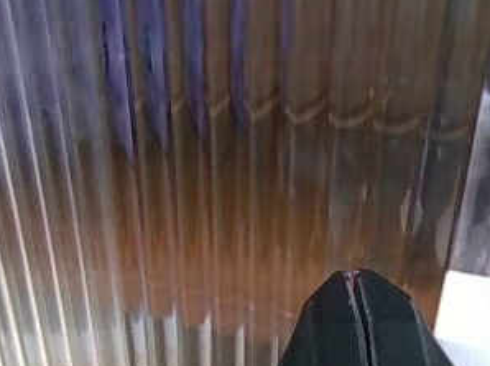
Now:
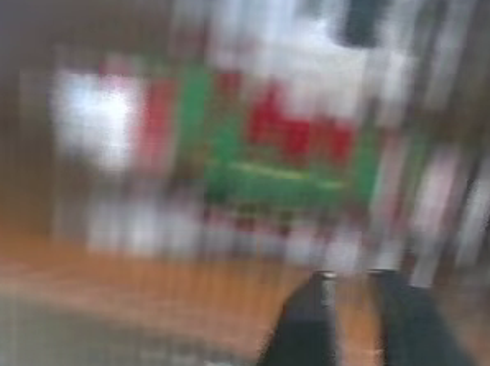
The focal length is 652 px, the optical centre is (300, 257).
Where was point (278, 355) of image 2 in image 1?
on the gripper
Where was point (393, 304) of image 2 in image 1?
on the gripper
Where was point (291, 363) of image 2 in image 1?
on the gripper
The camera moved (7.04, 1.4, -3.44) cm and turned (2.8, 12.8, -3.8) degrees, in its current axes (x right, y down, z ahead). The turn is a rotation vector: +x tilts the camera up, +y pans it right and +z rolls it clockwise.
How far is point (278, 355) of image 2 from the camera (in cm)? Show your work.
Same point in image 1: it moves with the camera, so can't triangulate
Depth by eye ≈ 8.9 cm
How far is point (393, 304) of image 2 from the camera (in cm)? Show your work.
Same point in image 1: it moves with the camera, so can't triangulate
Depth by eye ≈ 9.5 cm
